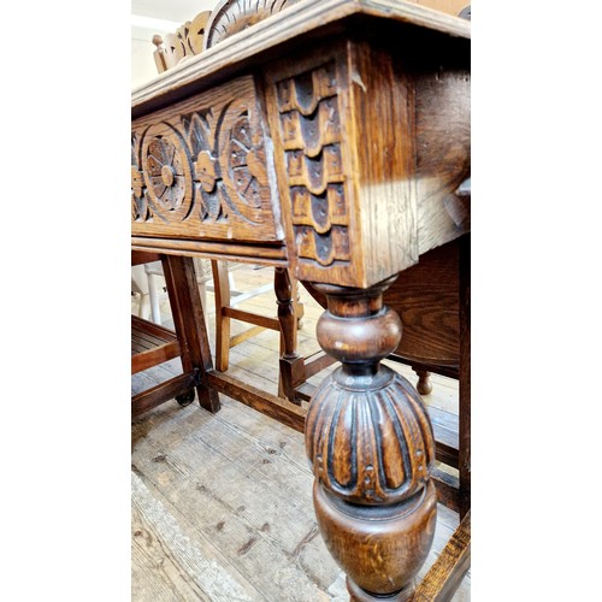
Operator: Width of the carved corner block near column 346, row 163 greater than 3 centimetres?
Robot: yes
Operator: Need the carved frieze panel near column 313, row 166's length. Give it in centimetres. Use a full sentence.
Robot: Tip to tip, the carved frieze panel near column 313, row 166 measures about 12.7 centimetres.
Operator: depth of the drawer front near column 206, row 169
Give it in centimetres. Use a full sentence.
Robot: The distance from the camera to the drawer front near column 206, row 169 is 39.5 centimetres.
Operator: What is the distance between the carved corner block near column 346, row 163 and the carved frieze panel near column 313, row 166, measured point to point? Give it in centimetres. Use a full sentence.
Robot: The carved frieze panel near column 313, row 166 lies at a distance from the carved corner block near column 346, row 163 of about 2.5 centimetres.
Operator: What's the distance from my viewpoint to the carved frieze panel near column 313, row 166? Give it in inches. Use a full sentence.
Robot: Along the camera's viewing axis, the carved frieze panel near column 313, row 166 is 13.1 inches out.
